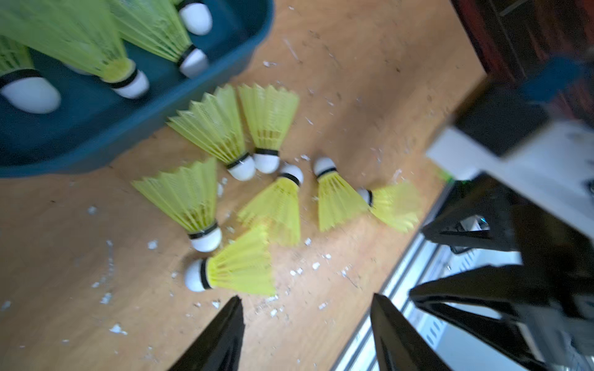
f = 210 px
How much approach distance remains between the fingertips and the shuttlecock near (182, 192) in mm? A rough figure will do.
87 millimetres.
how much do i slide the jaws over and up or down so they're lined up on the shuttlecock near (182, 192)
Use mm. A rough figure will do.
97 millimetres left, 8 millimetres up.
